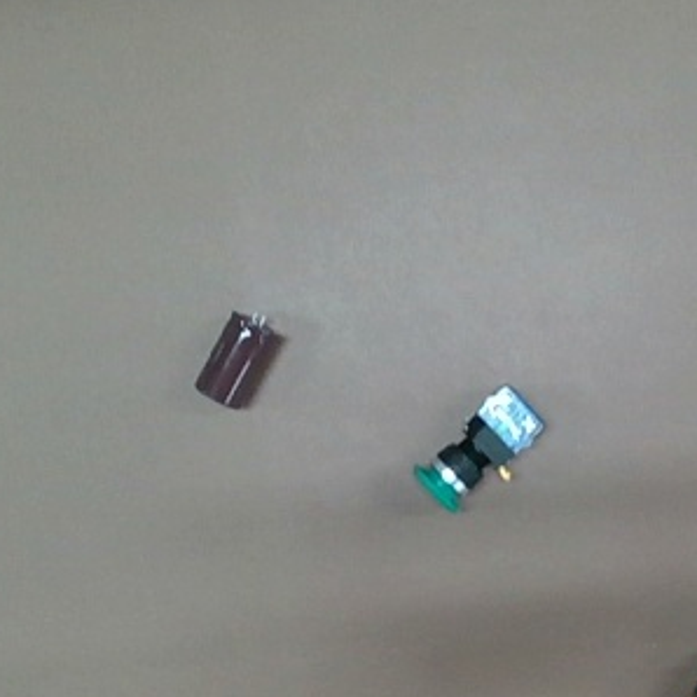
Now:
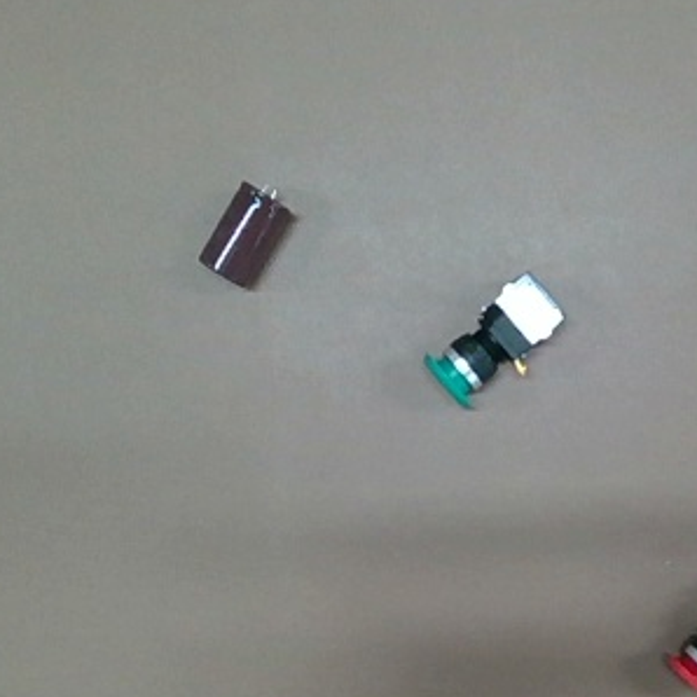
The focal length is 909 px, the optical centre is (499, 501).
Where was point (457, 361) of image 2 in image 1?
[443, 471]
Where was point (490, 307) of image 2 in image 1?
[473, 418]
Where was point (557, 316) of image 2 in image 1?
[537, 424]
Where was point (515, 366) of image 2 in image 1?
[500, 472]
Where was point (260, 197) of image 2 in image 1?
[250, 327]
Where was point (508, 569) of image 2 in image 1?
[502, 659]
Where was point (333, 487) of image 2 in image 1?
[332, 590]
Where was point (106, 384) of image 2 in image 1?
[111, 504]
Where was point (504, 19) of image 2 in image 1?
[473, 145]
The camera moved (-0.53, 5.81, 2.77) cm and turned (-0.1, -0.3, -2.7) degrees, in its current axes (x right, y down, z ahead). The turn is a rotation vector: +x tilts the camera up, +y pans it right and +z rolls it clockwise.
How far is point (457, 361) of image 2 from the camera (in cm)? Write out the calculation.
In image 1: (443, 471)
Lens distortion: small
Without the rotation = (443, 471) rotated by (0.1, 0.3, 2.7) degrees = (449, 467)
Disparity in y = 467 − 361 = 106 px
Pixels from centre = 467 − 501 = -34 px
Depth = (focal length × move down − pixels from centre × move ahead) / disparity = (909 × 5.81 − (-34) × 2.77) / 106 = (5281.29 − (-94.18)) / 106 = 5375.47 / 106 = 50.7 cm
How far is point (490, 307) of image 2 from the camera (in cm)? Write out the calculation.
In image 1: (473, 418)
Lens distortion: small
Without the rotation = (473, 418) rotated by (0.1, 0.3, 2.7) degrees = (482, 415)
Disparity in y = 415 − 307 = 108 px
Pixels from centre = 415 − 501 = -86 px
Depth = (focal length × move down − pixels from centre × move ahead) / disparity = (909 × 5.81 − (-86) × 2.77) / 108 = (5281.29 − (-238.22)) / 108 = 5519.51 / 108 = 51.1 cm
